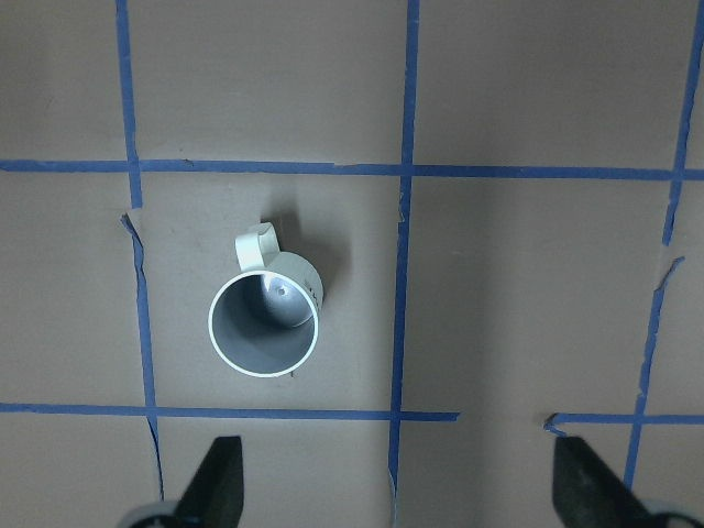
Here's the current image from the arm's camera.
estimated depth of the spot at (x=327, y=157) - 44.0 cm
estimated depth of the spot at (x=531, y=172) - 44.3 cm
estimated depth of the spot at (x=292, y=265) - 42.7 cm
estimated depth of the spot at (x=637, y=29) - 41.6 cm
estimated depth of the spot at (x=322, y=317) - 47.5 cm
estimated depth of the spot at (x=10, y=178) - 44.4 cm
